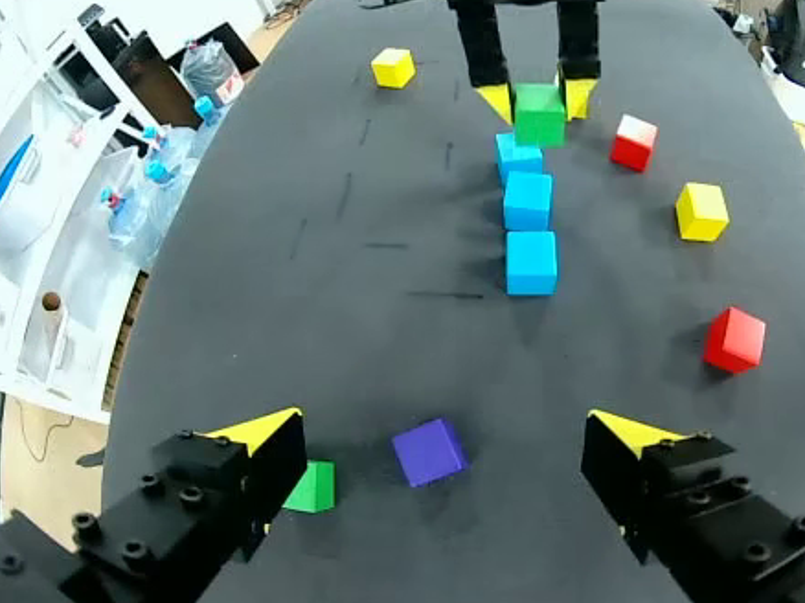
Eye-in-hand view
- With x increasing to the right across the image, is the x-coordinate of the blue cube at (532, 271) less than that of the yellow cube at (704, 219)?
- yes
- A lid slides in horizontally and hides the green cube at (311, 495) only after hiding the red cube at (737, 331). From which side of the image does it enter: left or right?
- right
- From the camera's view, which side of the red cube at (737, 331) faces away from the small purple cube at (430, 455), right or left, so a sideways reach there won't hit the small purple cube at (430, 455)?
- right
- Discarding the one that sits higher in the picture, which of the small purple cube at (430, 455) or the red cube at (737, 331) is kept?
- the small purple cube
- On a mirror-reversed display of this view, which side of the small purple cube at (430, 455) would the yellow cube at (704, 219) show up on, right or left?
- left
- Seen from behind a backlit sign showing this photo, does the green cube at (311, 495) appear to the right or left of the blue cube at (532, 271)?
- right
